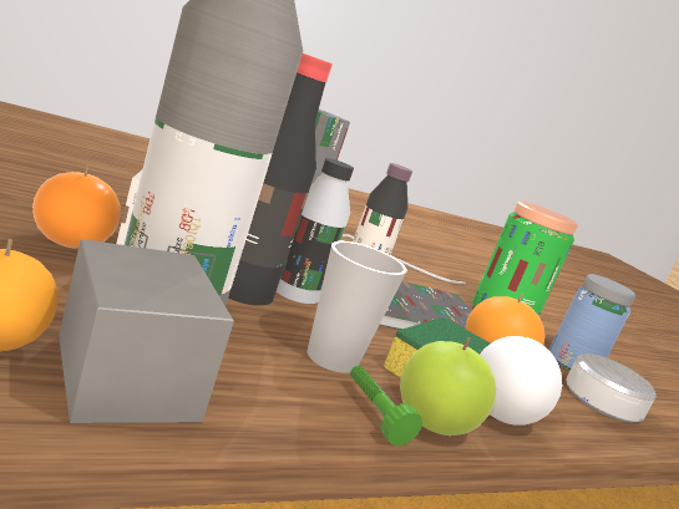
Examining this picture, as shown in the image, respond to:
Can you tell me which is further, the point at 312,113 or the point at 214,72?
the point at 312,113

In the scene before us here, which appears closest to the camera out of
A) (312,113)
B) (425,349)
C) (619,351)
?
(425,349)

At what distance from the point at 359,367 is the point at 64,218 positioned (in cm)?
28.3

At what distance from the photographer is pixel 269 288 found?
586 mm

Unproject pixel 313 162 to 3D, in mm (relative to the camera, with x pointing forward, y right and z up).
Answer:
(560, -24, 84)

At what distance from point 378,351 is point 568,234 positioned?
317 mm

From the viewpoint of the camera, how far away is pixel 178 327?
13.94 inches

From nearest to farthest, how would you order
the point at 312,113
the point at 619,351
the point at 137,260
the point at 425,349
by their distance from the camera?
1. the point at 137,260
2. the point at 425,349
3. the point at 312,113
4. the point at 619,351

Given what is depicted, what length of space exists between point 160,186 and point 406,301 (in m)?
0.35

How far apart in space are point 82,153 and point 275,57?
1.851 feet

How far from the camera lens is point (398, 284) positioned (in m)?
0.49

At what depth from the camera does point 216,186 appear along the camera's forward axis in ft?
1.43

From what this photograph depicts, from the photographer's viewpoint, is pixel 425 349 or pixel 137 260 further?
pixel 425 349

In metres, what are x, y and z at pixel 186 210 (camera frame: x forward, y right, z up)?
(0.438, -0.108, 0.031)

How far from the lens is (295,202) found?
560 mm

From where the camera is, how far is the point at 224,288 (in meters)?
0.48

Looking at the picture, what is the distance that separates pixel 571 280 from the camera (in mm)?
1189

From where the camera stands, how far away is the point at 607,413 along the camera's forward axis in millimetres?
605

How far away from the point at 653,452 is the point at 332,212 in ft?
1.24

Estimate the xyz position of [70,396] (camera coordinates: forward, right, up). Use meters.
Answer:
(0.359, -0.155, -0.082)

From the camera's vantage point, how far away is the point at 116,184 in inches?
31.43

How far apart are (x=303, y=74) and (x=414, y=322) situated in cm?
27.9
